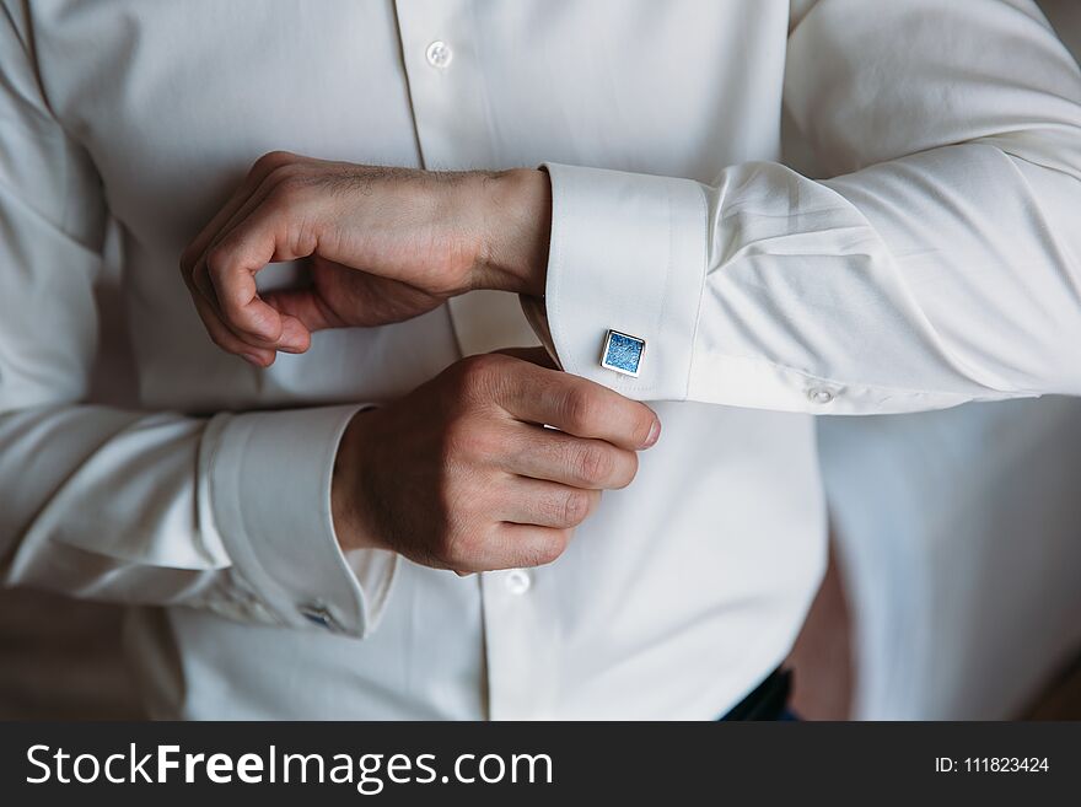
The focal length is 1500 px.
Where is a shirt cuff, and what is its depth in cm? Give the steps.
Pixel: (625, 274)
Edge pixels: (613, 171), (640, 399)
Size in the image = √((640 − 613)² + (399 − 171)²) = 230 px
Actual size ≈ 10.0 cm
Depth = focal length × actual size ÷ size in the image = 1500 × 10.0 ÷ 230 = 65.2 cm
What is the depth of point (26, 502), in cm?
79.8
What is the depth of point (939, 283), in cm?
64.4
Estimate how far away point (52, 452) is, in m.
0.800
